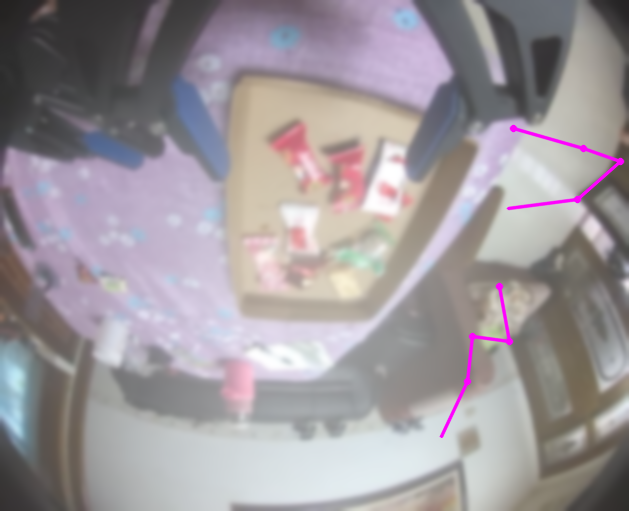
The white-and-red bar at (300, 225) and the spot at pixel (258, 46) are 17.5 cm apart.
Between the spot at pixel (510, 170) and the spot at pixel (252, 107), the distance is 155.9 cm.
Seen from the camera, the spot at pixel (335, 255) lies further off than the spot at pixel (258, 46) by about 14.5 cm.
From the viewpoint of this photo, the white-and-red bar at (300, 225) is 24.7 cm away.
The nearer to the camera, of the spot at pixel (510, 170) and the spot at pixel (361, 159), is the spot at pixel (361, 159).
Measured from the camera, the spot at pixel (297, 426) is 131.9 cm away.
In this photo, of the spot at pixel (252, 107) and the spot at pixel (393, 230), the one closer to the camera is the spot at pixel (252, 107).
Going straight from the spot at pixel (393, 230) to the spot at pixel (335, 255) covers 7.7 cm.
